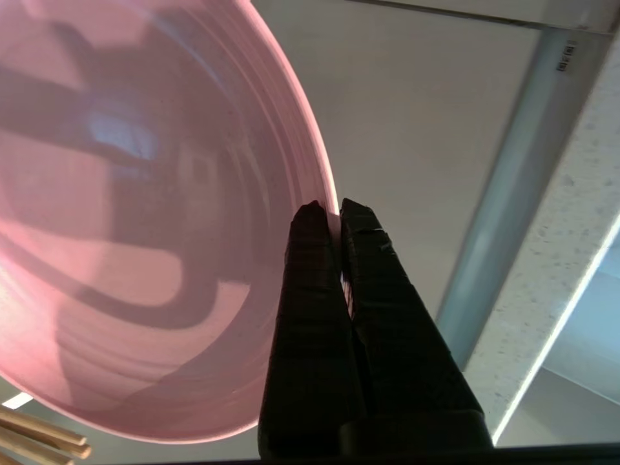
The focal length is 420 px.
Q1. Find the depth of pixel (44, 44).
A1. About 17.6 cm.

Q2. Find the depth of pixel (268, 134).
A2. About 15.2 cm.

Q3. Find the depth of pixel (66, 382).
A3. About 20.9 cm.

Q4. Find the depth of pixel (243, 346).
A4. About 19.0 cm.

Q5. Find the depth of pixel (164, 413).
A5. About 19.8 cm.

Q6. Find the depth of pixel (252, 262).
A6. About 18.0 cm.

